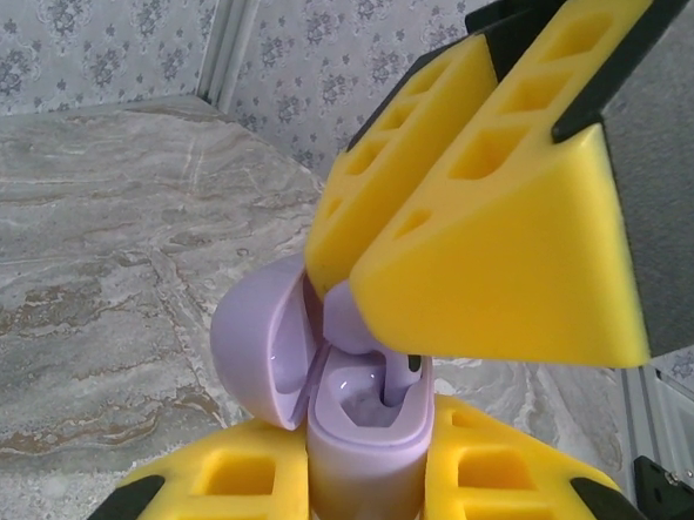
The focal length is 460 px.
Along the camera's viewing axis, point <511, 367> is 0.50 metres out.
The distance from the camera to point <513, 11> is 0.11 metres.
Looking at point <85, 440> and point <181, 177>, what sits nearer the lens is point <85, 440>.
